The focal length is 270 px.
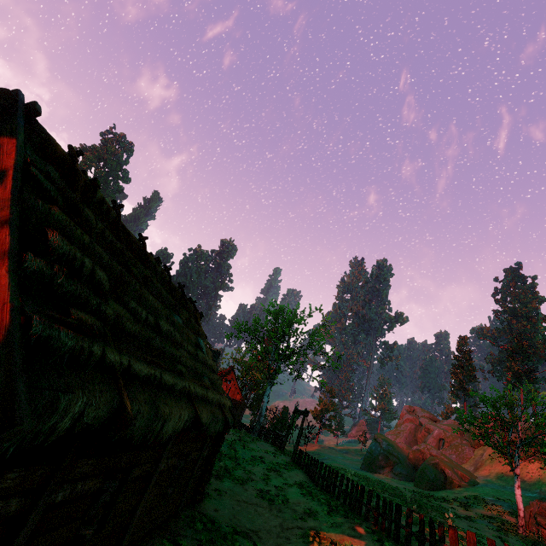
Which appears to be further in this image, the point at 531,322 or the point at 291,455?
the point at 531,322

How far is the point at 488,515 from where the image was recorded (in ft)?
73.0

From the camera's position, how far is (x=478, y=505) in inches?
963

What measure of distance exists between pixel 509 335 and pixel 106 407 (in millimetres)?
83261

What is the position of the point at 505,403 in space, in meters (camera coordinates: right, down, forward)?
(19.40, 10.93, 22.78)

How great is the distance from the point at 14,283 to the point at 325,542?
1351 centimetres

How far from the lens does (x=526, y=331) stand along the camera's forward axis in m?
62.9

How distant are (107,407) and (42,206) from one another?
12.0ft

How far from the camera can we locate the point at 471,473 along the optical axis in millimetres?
33812

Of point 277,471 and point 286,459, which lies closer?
point 277,471

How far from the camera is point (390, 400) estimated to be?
72875mm

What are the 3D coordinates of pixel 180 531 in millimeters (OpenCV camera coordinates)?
(-3105, 8656, 9156)

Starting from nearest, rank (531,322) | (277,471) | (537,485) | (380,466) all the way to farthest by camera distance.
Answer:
(277,471), (537,485), (380,466), (531,322)

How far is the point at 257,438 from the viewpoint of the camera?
27781mm

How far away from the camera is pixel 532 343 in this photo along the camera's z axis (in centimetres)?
6081

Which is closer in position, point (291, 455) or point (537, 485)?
point (291, 455)

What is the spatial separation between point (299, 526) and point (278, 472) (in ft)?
20.9

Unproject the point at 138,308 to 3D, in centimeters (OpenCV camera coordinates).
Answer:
(-350, 92, 711)

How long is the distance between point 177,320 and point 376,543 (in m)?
11.4

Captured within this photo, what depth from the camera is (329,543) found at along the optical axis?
1058 cm

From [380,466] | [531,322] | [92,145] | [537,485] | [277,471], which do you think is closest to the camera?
[277,471]

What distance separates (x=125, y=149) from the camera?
77438 mm

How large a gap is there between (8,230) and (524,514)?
34356 millimetres
